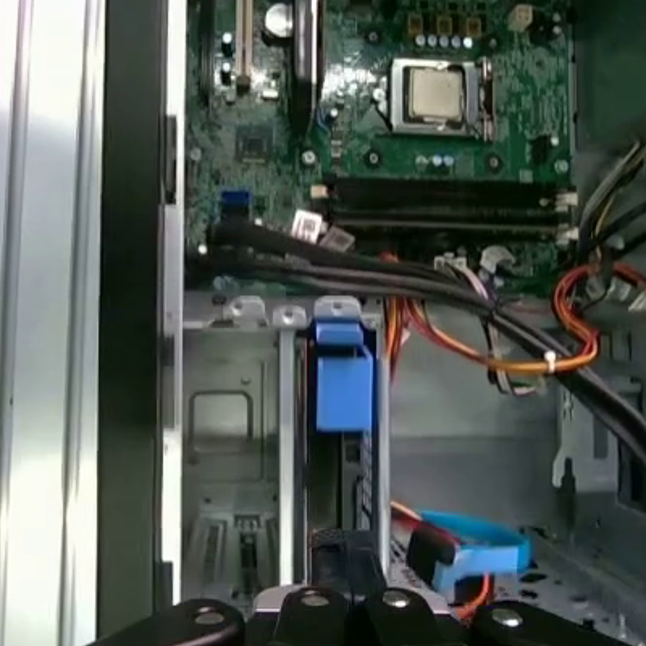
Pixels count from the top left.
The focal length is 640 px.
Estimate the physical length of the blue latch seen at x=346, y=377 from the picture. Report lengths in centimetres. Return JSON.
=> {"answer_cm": 4.0}
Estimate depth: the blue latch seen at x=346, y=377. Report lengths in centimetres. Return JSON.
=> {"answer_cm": 23.3}
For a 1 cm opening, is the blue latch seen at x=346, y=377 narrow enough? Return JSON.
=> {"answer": false}
